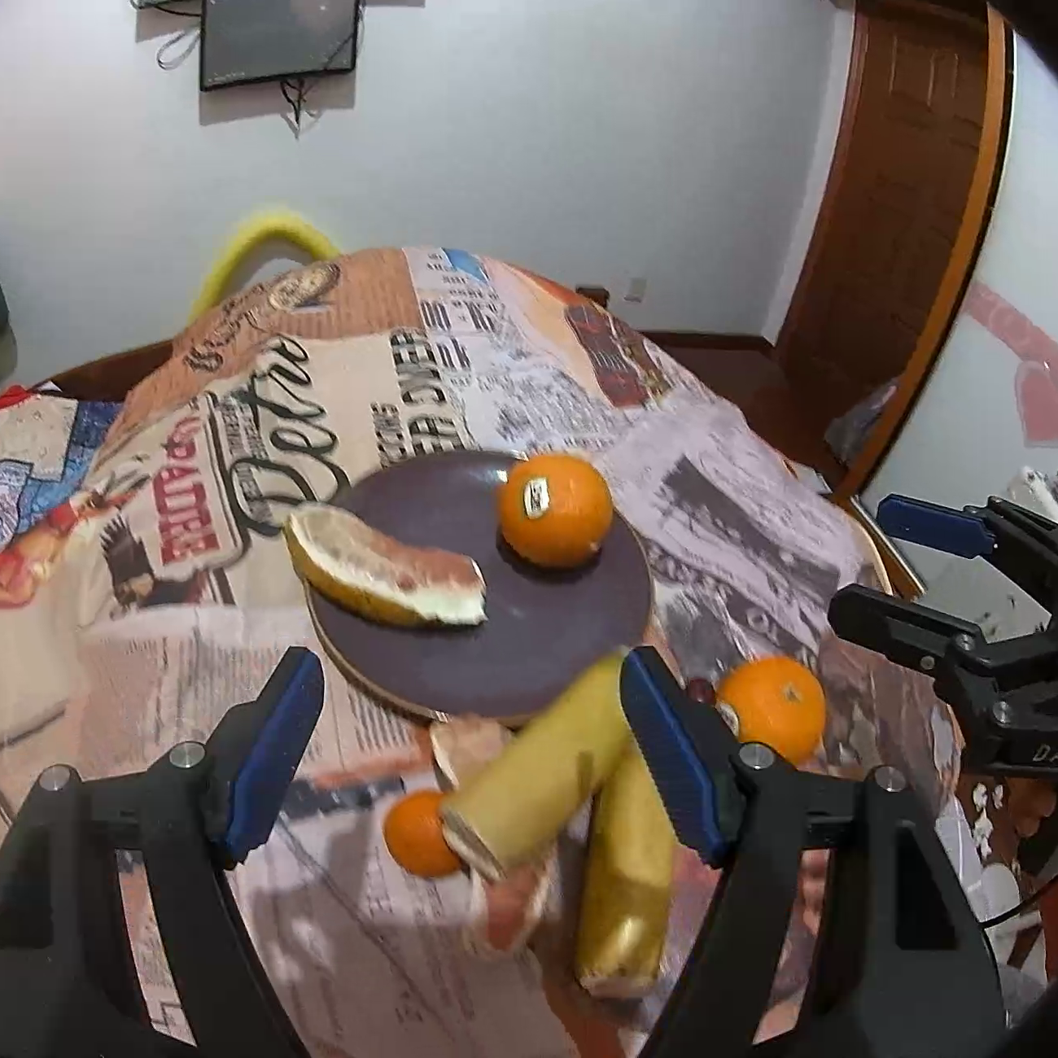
If this photo were rotated 180 degrees, which side of the stickered orange at (556,509) would the pomelo wedge be on: left or right?
right
Which arrow key, left or right, moves a cursor on this image from the pomelo wedge toward the stickered orange at (556,509)?
right
